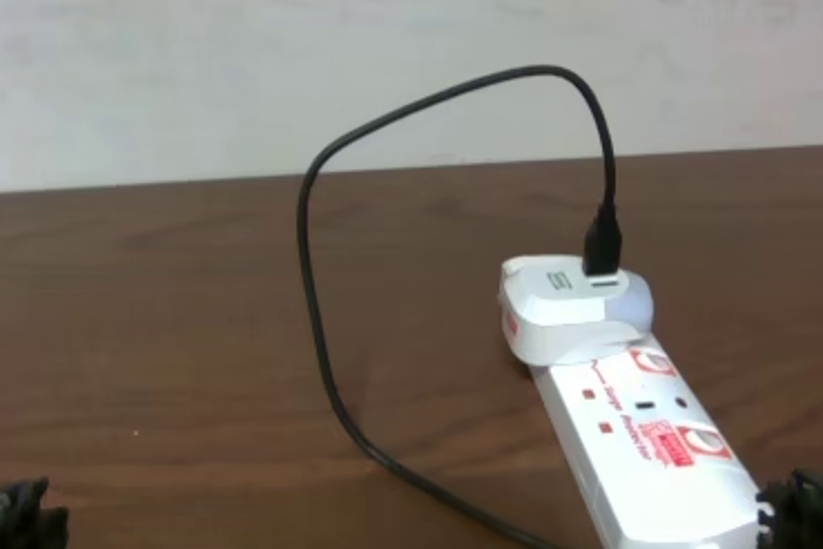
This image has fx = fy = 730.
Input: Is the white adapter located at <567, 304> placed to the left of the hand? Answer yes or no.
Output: No.
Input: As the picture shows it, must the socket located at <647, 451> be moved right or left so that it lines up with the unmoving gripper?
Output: left
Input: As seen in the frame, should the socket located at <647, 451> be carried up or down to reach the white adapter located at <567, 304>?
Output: up
